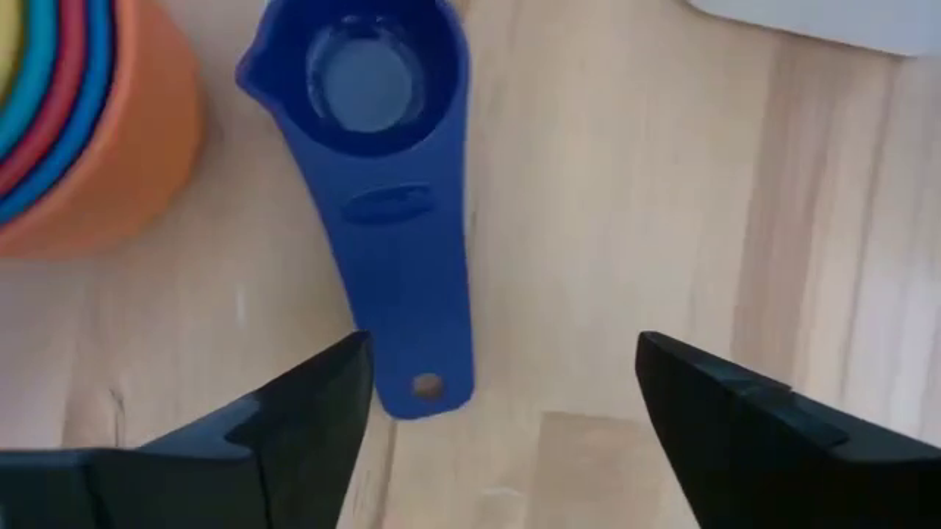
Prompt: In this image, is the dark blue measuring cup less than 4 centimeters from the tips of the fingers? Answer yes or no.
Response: no

